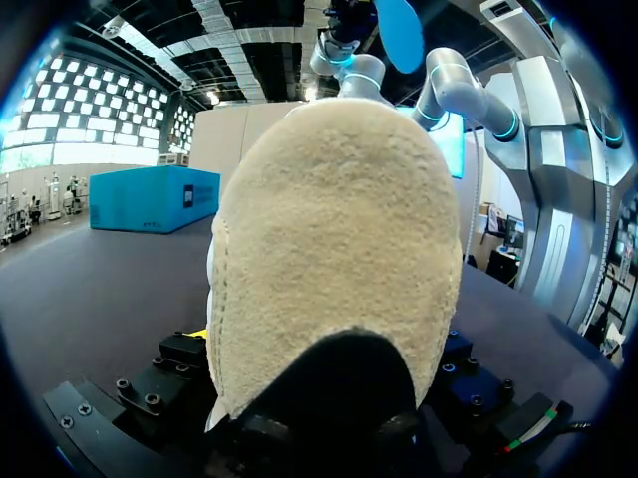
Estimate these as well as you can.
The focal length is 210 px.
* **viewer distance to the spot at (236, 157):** 219.9 centimeters
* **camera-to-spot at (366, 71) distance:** 39.5 centimeters
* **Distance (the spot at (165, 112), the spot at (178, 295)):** 712.4 centimeters
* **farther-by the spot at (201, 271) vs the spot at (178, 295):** 6.0 centimeters
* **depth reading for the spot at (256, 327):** 4.5 centimeters
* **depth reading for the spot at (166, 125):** 432.8 centimeters
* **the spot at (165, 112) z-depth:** 412.7 centimeters
